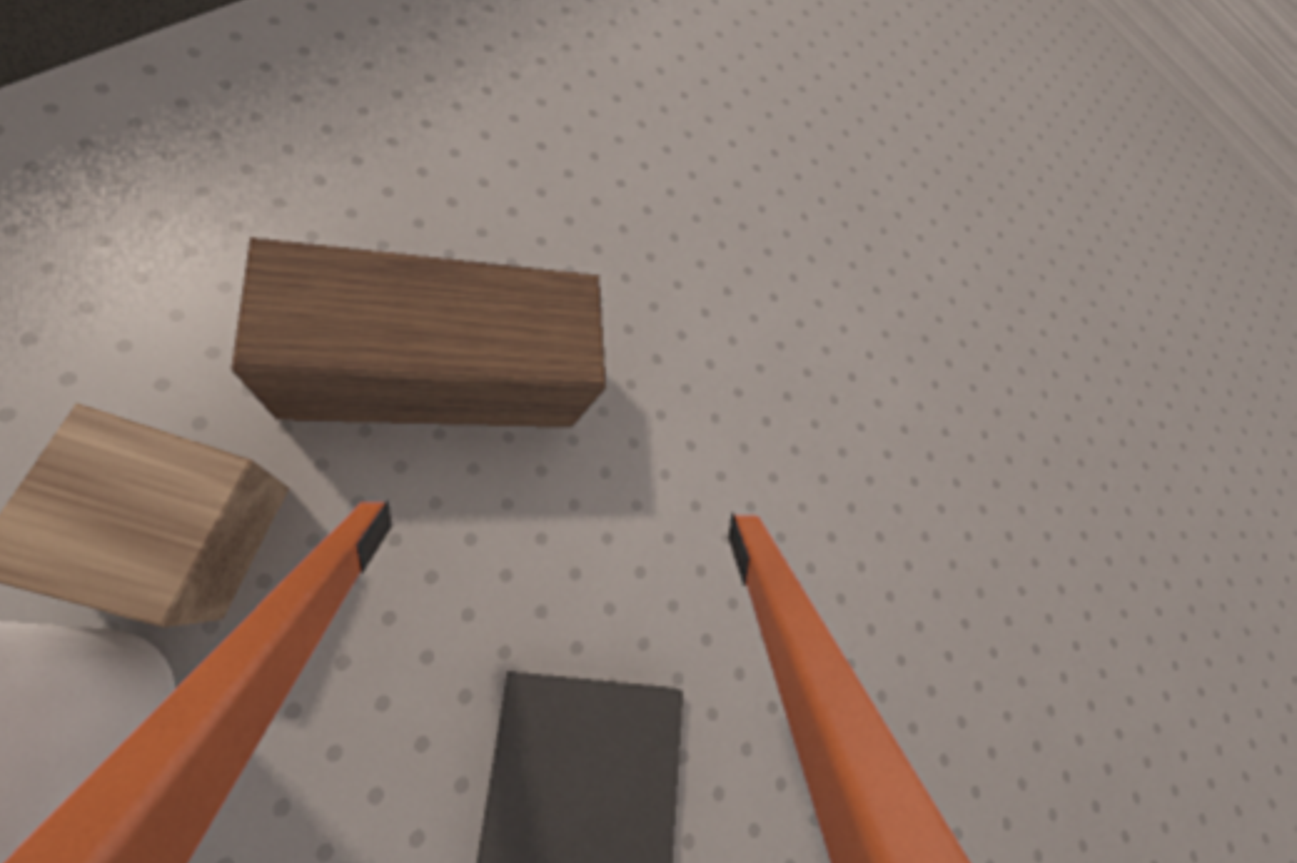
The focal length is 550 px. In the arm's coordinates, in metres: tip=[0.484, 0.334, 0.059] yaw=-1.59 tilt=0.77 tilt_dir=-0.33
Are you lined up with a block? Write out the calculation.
Block: at (415, 337)
Where the gripper would land if lowered vertically: (516, 543)
Offset right in the picture ≈ -0.040 m
Offset up in the picture ≈ 0.051 m
Picture right, in the arm's axes = (cos(yaw), sin(yaw)) = (cos(-1.59), sin(-1.59)) = (-0.019, -1.000)
Picture up, in the arm's axes = (-sin(yaw), cos(yaw)) = (1.000, -0.019)
Move = offset right · picture right + offset up · picture up = -0.040 · (-0.019, -1.000) + 0.051 · (1.000, -0.019) = (0.052, 0.039) m
Target = tip + move = (0.484, 0.334) + (0.052, 0.039) = (0.536, 0.373) m
Distance to move = √(0.052² + 0.039²) = 0.065 m
Lined up (within 0.02 m)? 0.065 ≥ 0.02, so no
